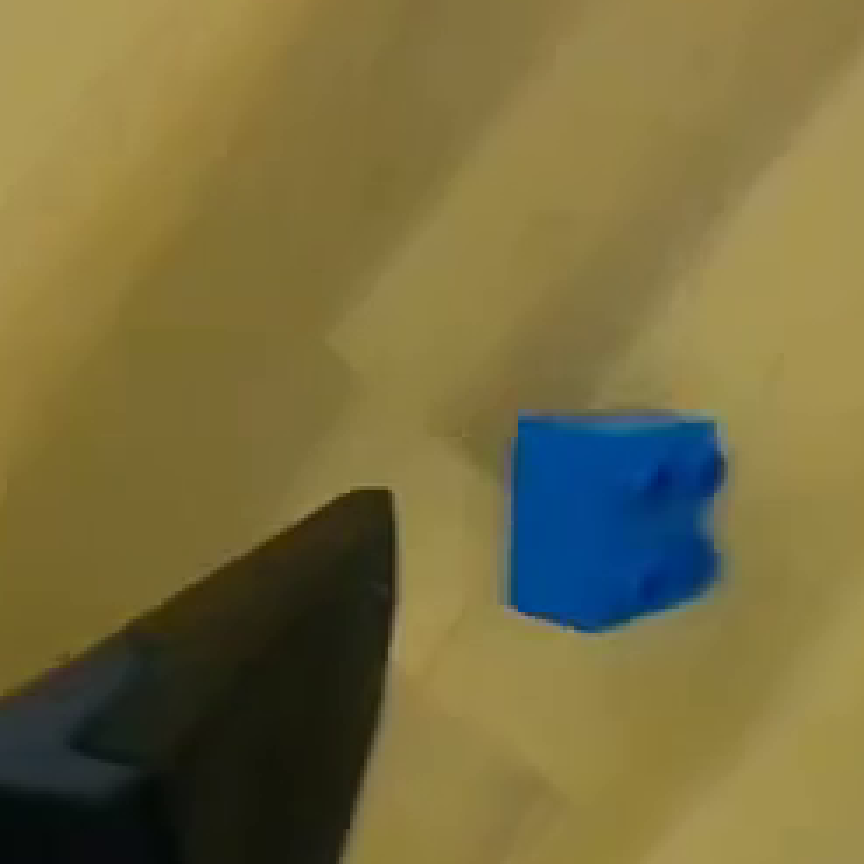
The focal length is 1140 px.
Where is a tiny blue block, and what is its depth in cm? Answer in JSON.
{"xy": [610, 522], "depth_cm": 18.3}
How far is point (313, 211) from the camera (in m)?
0.200
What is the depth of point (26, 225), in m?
0.194
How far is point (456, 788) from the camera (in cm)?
21.3
